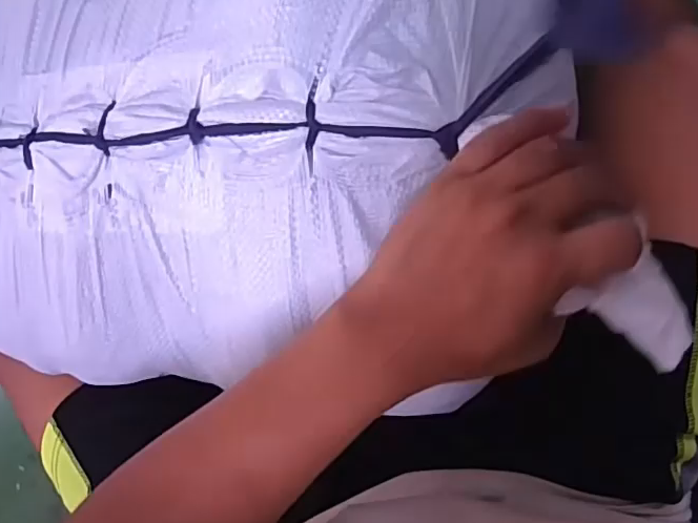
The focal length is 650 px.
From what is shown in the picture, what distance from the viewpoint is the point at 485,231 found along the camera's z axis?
263 millimetres

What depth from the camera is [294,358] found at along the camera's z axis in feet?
0.904

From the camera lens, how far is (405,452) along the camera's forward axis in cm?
100.3

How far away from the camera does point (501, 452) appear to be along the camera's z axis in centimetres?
99.1

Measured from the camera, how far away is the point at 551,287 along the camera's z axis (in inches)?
9.87

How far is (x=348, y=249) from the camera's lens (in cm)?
32.6

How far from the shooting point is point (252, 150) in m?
0.323
